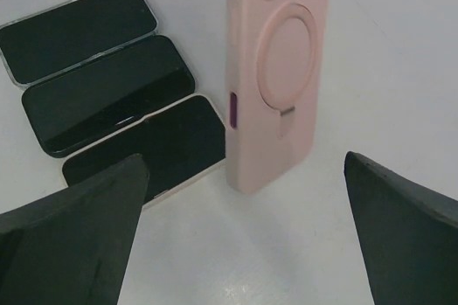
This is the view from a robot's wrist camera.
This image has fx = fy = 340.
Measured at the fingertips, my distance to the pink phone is 6.6 centimeters.
